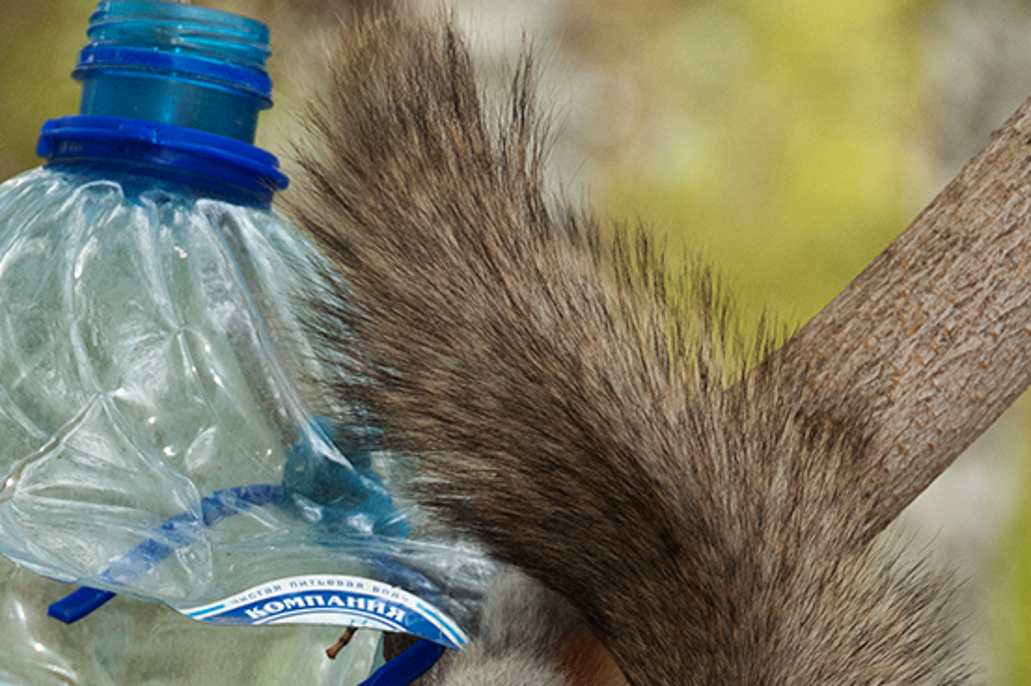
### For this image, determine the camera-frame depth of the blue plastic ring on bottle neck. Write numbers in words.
Sixty-one centimetres.

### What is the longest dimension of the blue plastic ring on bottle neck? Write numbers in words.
Six centimetres.

